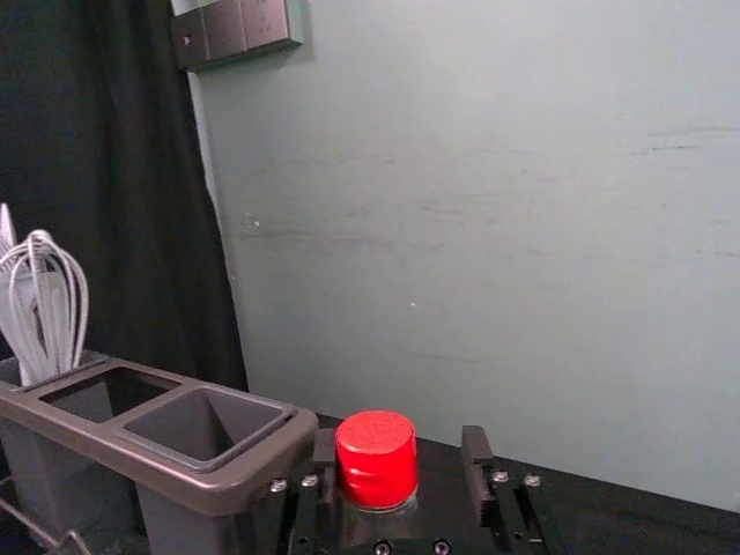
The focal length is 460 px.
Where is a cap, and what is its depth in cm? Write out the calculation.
Pixel: (376, 459)
Edge pixels: (373, 411), (379, 511)
Span in pixels = sqrt((379 - 373)**2 + (511 - 411)**2) = 100 px
True span ~ 3.6 cm
Distance = focal length * true span / span in pixels = 460 * 3.6 / 100 = 16.6 cm
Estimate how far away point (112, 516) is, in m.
0.292
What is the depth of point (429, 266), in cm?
73.9
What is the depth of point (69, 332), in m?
0.278
